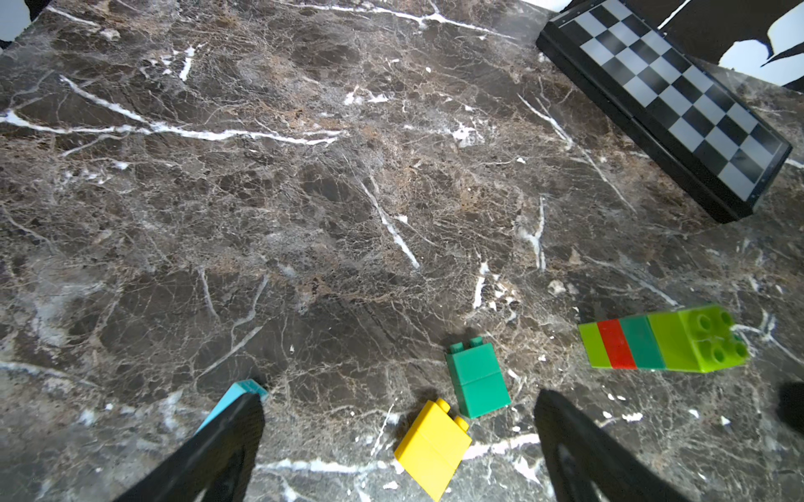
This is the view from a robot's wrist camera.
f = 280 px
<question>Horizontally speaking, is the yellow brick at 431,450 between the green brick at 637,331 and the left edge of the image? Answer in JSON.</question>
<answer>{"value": "yes"}</answer>
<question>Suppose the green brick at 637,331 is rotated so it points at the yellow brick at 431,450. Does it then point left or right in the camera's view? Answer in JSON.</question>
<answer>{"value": "left"}</answer>
